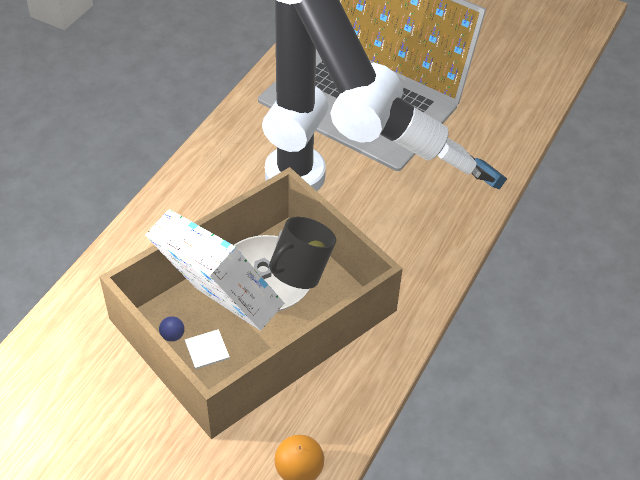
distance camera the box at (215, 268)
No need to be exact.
148 cm

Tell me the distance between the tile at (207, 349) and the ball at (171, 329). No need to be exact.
7 cm

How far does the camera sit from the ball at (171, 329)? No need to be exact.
165 cm

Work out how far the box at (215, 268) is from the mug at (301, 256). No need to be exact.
20 cm

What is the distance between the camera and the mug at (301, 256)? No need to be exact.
163 cm

